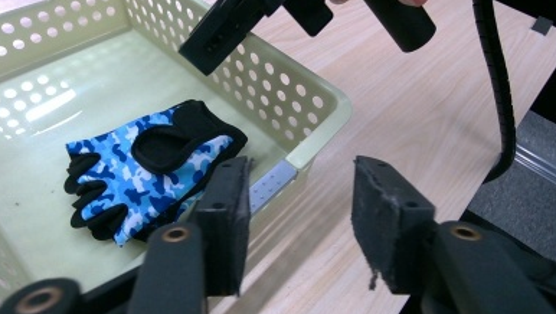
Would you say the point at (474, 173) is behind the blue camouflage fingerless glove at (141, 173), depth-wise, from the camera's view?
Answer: yes
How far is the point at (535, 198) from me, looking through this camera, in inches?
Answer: Roughly 42.4 inches.
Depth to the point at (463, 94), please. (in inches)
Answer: Approximately 13.7 inches.
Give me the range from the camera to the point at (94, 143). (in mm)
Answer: About 228 millimetres from the camera.
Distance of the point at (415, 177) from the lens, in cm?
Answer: Its depth is about 27.2 centimetres.
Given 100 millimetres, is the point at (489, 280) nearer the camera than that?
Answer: yes
